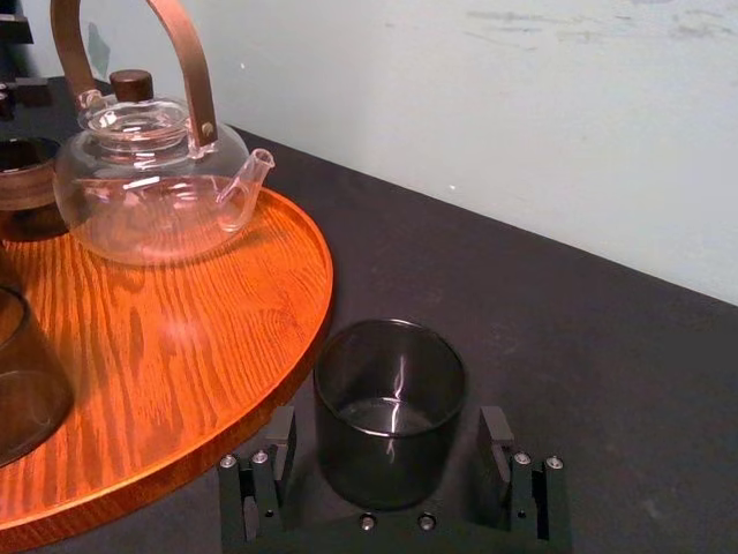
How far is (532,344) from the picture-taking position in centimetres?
29.1

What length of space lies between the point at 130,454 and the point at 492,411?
0.17 meters

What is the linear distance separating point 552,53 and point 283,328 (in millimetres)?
283

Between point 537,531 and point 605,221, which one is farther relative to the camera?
point 605,221

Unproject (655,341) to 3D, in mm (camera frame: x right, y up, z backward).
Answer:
(188, -38, -299)

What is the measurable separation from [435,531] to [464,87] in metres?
0.36

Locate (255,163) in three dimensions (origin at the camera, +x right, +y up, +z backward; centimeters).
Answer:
(-7.6, 7.9, -29.5)

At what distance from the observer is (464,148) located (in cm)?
41.8

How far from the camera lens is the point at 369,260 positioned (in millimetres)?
360

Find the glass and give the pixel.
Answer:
(389, 398)

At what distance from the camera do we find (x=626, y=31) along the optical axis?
0.31m

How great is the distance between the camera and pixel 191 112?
288 millimetres

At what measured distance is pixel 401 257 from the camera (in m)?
0.36

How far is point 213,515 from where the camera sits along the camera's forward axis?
7.82 inches

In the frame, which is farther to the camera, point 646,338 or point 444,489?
point 646,338

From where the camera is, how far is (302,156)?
52.6 cm

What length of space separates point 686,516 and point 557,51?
0.31 m

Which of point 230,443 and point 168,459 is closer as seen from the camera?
point 168,459
